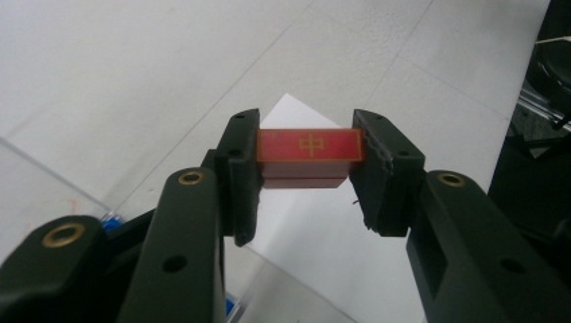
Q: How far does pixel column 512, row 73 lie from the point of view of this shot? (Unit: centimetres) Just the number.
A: 26.5
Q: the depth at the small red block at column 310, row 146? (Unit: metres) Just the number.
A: 0.099
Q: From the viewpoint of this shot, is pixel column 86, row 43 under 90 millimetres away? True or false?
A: false
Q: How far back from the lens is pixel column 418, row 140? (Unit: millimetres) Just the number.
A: 221
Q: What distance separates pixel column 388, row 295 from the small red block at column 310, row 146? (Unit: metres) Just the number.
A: 0.124
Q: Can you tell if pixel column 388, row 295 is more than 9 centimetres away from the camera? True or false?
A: true
